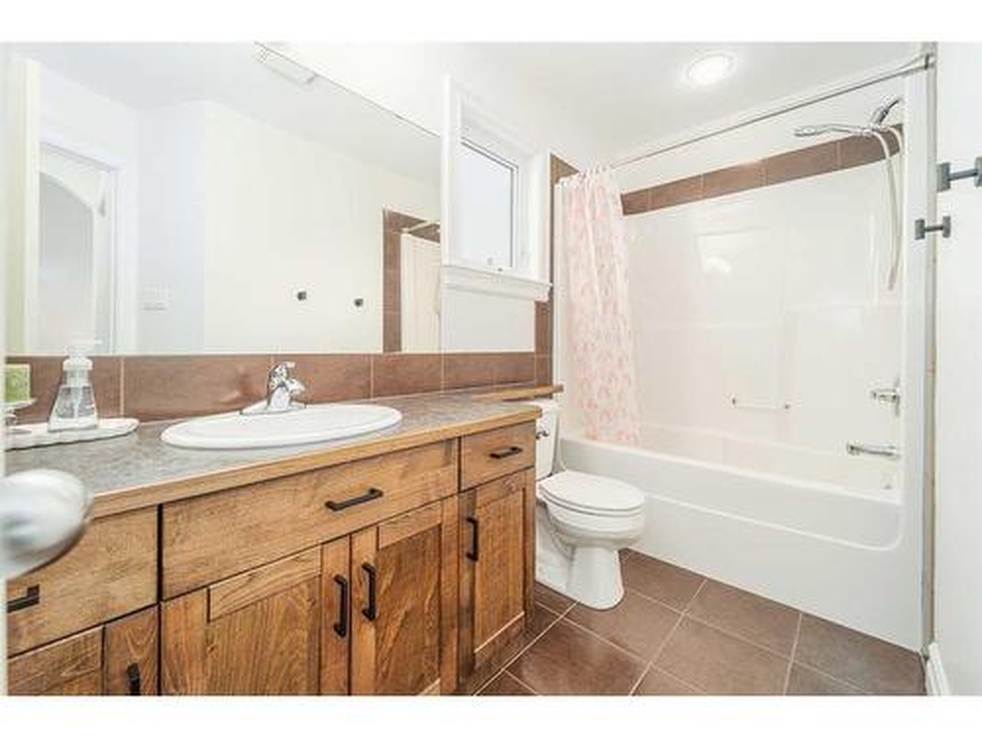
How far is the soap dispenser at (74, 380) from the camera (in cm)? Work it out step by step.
Endpoints: (75, 340), (77, 430)
Actual span ~ 18.4 cm
Span in pixels = sqrt((77 - 75)**2 + (430 - 340)**2) = 90 px
Focal length ~ 400 px
Distance from the camera = focal length * actual span / span in pixels = 400 * 18.4 / 90 = 81.8 cm
